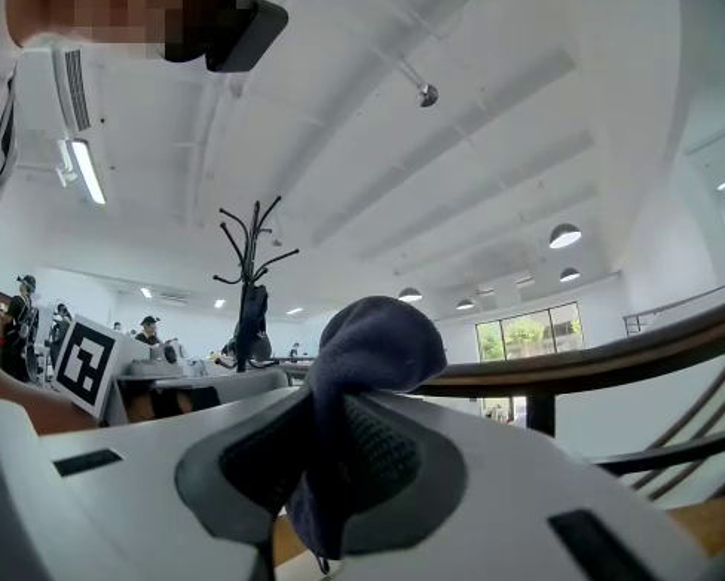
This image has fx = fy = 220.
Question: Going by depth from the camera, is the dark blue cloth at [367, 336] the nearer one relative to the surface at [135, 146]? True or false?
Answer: true

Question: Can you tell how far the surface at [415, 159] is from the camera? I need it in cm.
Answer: That's 355.7 cm.

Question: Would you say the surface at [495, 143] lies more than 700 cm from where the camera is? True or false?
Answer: false

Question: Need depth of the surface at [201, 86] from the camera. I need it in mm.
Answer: The surface at [201, 86] sits about 1716 mm away.

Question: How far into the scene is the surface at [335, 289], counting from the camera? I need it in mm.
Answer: About 5821 mm from the camera.

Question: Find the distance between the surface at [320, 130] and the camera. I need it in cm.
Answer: 287.0 cm or so.

